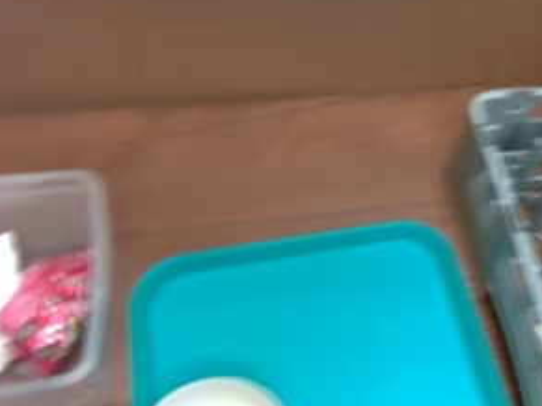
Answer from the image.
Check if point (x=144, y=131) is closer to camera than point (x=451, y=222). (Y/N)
N.

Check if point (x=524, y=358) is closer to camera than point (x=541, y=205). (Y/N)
Y.

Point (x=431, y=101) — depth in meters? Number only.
0.716

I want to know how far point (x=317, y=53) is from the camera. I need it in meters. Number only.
0.681

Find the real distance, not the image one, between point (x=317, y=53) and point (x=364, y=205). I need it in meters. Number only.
0.179

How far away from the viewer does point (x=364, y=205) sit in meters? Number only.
0.631

